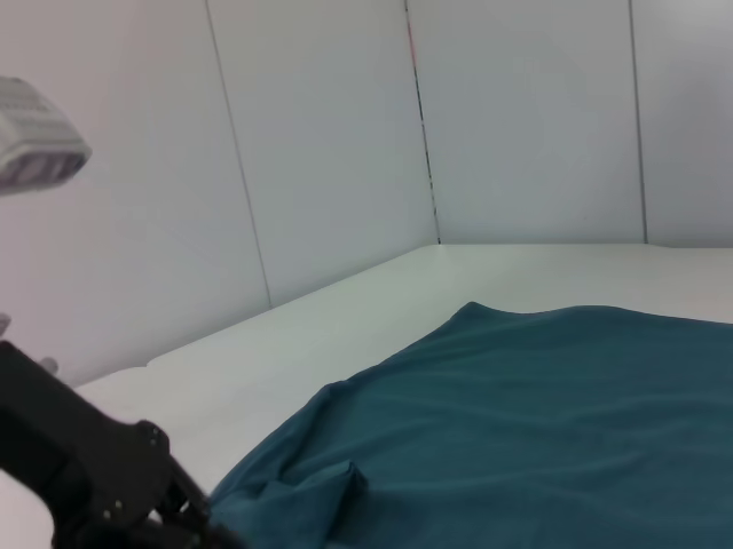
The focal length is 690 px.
Point x=81, y=26 or point x=190, y=452: which one is farther away from the camera?
point x=81, y=26

Point x=706, y=69 or point x=505, y=134: which one is farther away from the camera?
point x=505, y=134

Point x=20, y=332 or point x=315, y=196: which one is farther away from the camera?
point x=315, y=196

what depth is point x=265, y=288 at
[meters] Leave out the unit.
1.012

